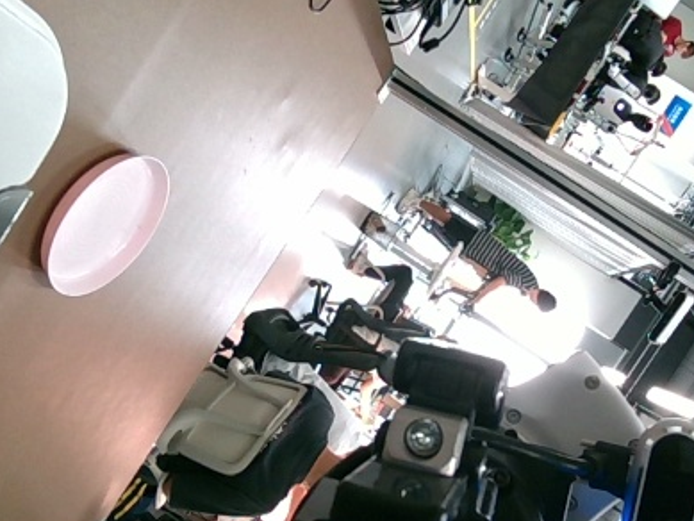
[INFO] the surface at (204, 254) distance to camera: 1160 mm
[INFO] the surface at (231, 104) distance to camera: 953 mm
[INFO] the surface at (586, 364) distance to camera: 297 mm
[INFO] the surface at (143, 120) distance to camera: 791 mm
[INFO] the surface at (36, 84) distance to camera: 391 mm
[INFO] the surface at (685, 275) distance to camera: 1369 mm
